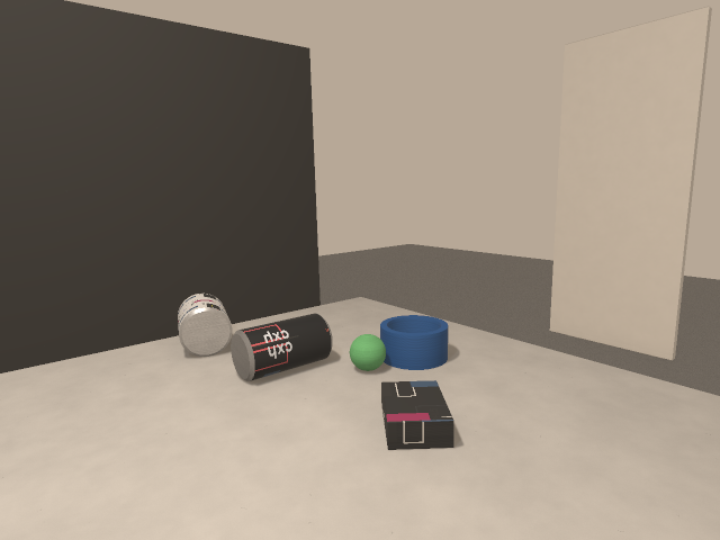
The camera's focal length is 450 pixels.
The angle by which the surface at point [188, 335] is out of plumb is 0°.
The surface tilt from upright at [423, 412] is 90°.
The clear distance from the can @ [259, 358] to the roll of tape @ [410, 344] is 3 in.
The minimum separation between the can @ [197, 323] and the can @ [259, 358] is 3 in.
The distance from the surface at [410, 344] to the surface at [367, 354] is 2 in.
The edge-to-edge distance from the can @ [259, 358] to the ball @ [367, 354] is 1 in.
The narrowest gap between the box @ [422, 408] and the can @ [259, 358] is 5 in.
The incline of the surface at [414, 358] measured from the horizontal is 90°.
